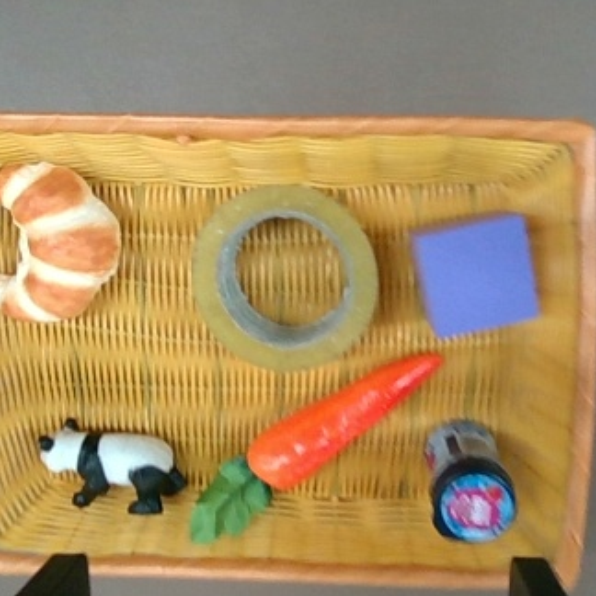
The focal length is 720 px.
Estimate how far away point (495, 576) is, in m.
0.445
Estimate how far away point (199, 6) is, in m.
0.442
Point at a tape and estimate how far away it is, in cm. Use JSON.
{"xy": [262, 341], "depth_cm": 43.3}
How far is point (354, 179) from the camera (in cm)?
44.8
